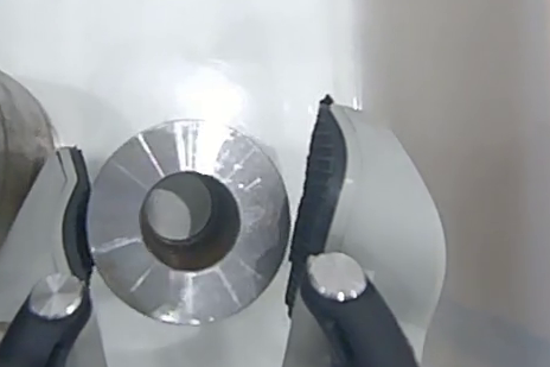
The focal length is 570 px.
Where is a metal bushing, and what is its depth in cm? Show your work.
Location: (191, 276)
Edge pixels: (189, 119), (189, 324)
Size in the image = 324 - 119 = 205 px
True size ≈ 3.7 cm
Depth = focal length * true size / size in the image = 570 * 3.7 / 205 = 10.3 cm
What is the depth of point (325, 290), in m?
0.09
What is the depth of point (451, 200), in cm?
12.8
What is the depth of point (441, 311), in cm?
13.2
